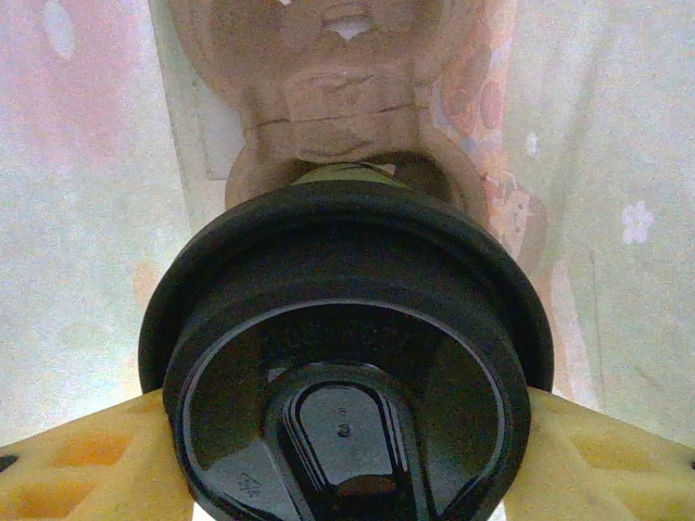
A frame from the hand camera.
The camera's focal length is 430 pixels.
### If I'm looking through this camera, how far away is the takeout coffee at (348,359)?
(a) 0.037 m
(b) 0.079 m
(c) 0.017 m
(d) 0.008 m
b

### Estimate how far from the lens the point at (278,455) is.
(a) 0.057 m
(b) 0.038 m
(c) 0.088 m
c

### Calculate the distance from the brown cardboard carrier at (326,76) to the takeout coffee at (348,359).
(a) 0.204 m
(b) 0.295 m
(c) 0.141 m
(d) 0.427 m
c

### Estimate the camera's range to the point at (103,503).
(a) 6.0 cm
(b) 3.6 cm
a

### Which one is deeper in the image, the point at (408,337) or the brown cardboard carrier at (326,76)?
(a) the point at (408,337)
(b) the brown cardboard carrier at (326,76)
b

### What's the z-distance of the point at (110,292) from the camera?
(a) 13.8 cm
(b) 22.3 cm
b

